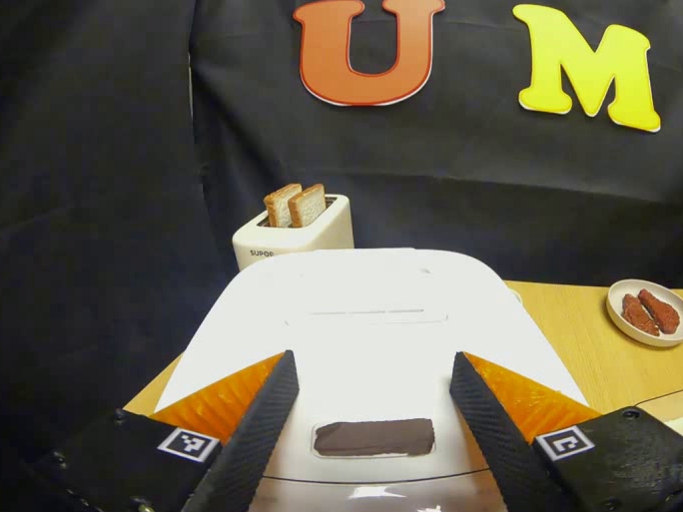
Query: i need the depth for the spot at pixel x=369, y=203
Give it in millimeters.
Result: 678 mm
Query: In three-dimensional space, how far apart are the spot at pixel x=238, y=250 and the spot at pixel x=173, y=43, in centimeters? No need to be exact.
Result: 65 cm
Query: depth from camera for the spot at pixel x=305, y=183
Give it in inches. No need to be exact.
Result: 28 in
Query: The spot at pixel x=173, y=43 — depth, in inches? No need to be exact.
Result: 21 in
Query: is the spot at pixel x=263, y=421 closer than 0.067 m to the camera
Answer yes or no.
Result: no
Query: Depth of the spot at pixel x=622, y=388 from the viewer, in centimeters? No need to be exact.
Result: 25 cm
